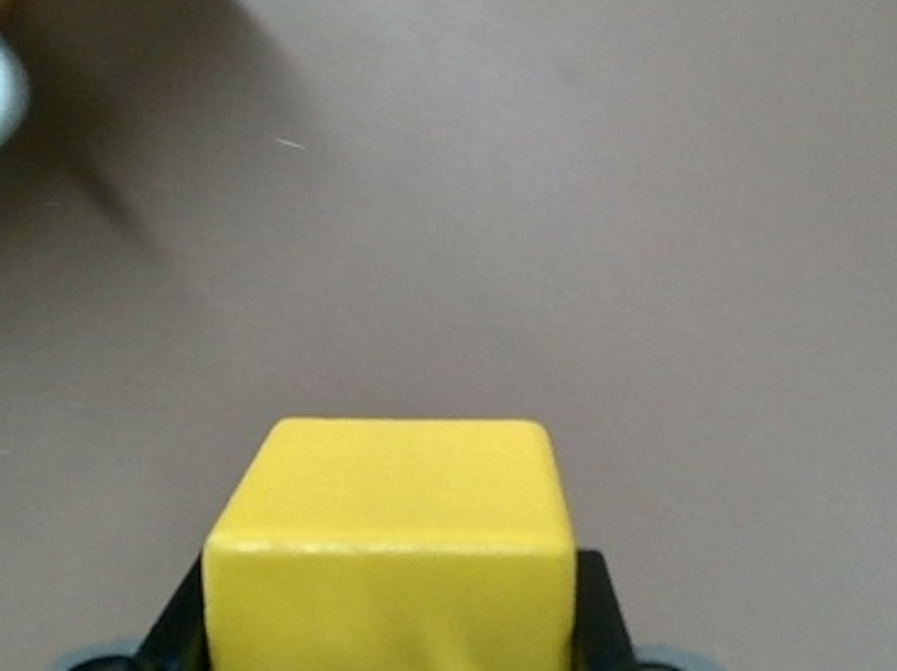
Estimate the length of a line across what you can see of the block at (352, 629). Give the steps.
Physical size ≈ 4.9 cm
Endpoints: (207, 629), (572, 629)
Apparent size = 572 − 207 = 365 px
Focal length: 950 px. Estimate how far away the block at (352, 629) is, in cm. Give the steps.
Distance = focal length × physical size / apparent size = 950 × 4.9 / 365 = 12.8 cm
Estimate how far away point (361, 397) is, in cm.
39.8
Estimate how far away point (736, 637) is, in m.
0.400
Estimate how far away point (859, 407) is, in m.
0.400
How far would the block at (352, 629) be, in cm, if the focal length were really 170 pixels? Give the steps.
Distance = focal length × physical size / apparent size = 170 × 4.9 / 365 = 2.3 cm
